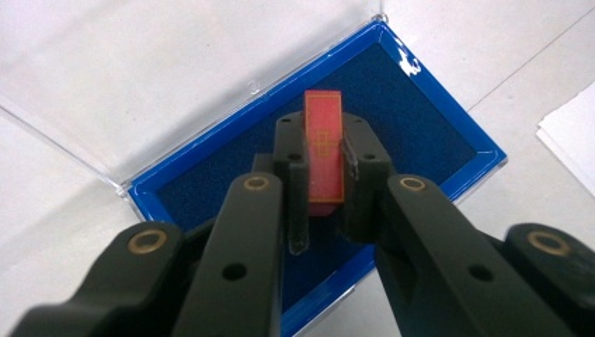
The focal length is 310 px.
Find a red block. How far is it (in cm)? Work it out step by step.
Position in the image: (323, 114)
Opposite edges: (322, 91), (325, 213)
Size in pixels = √((325 − 322)² + (213 − 91)²) = 122 px
Physical size ≈ 4.2 cm
Depth = focal length × physical size ÷ size in pixels = 310 × 4.2 ÷ 122 = 10.7 cm
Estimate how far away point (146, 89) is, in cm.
14.5
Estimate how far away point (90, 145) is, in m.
0.14
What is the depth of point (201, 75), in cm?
14.7
